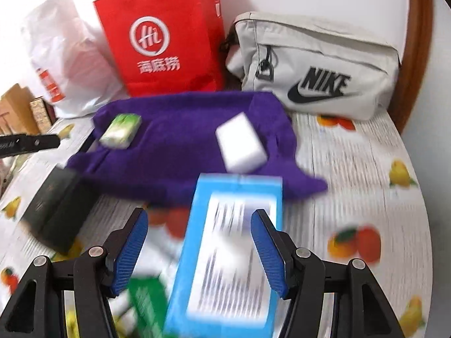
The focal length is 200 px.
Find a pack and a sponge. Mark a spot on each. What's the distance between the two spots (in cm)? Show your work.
Pack: at (120, 130), depth ≈ 34.5 cm
Sponge: at (240, 142), depth ≈ 25.8 cm
Offset in the image plane ≈ 19.8 cm
Depth offset = 34.5 − 25.8 = 8.7 cm
Total distance = √(offset in the image plane² + depth offset²) = √(19.8² + 8.7²) = 21.6 cm
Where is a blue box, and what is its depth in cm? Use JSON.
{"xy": [228, 259], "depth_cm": 15.2}
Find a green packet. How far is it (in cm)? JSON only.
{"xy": [156, 315], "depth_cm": 16.0}
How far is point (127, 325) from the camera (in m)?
0.16
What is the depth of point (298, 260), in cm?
6.8
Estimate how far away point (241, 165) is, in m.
0.25
